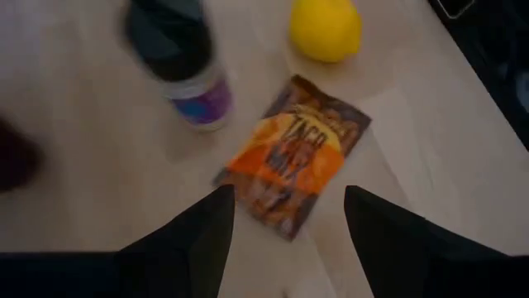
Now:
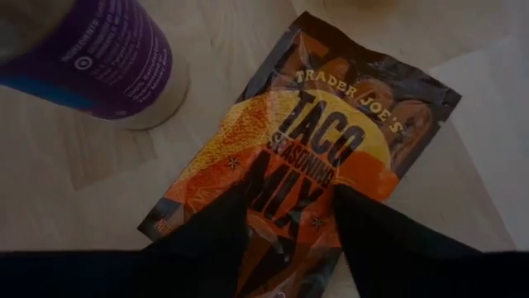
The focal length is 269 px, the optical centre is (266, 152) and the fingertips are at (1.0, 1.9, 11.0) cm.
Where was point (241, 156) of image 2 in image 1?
[266, 146]
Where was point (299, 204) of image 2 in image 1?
[296, 169]
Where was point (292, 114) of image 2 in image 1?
[291, 126]
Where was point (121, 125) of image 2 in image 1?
[202, 128]
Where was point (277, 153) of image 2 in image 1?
[284, 145]
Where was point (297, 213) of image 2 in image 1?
[295, 174]
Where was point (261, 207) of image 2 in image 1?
[277, 170]
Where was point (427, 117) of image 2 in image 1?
[356, 129]
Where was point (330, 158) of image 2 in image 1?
[311, 147]
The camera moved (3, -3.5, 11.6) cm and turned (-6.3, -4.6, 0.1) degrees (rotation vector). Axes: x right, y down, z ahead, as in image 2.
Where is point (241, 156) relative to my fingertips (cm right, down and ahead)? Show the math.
Match in image 1: (266, 146)
Lens distortion: small
Without the rotation = (266, 146) rotated by (6.3, 4.6, -0.1) degrees = (288, 116)
Shift in x = 288 − 241 = 47 px
Pixels from centre = 288 − 266 = 22 px
Depth = (focal length × move right − pixels from centre × move ahead) ÷ shift = (269 × 3 − 22 × 11.6) ÷ 47 = (807 − 255.2) ÷ 47 = 551.8 ÷ 47 = 11.7 cm
Right of the camera = (x − centre x) × depth ÷ focal length = (241 − 266) × 11.7 ÷ 269 = -1.1 cm
Down from the camera = (y − centre y) × depth ÷ focal length = (156 − 152) × 11.7 ÷ 269 = 0.2 cm
Offset = (right, down, depth) − fingertips = (-1.1, 0.2, 11.7) − (1.0, 1.9, 11.0) = (-2.1, -1.7, 0.7) cm
If I closed now, would that point be between the fingertips? maybe
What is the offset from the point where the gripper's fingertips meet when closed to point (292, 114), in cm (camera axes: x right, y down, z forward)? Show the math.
Match in image 1: (291, 126)
Lens distortion: small
Without the rotation = (291, 126) rotated by (6.3, 4.6, -0.1) degrees = (314, 95)
Shift in x = 314 − 292 = 22 px
Pixels from centre = 314 − 266 = 48 px
Depth = (focal length × move right − pixels from centre × move ahead) ÷ shift = (269 × 3 − 48 × 11.6) ÷ 22 = (807 − 556.8) ÷ 22 = 250.2 ÷ 22 = 11.4 cm
Right of the camera = (x − centre x) × depth ÷ focal length = (292 − 266) × 11.4 ÷ 269 = 1.1 cm
Down from the camera = (y − centre y) × depth ÷ focal length = (114 − 152) × 11.4 ÷ 269 = -1.6 cm
Offset = (right, down, depth) − fingertips = (1.1, -1.6, 11.4) − (1.0, 1.9, 11.0) = (0.1, -3.5, 0.4) cm
If I closed now, would that point be between the fingertips? no
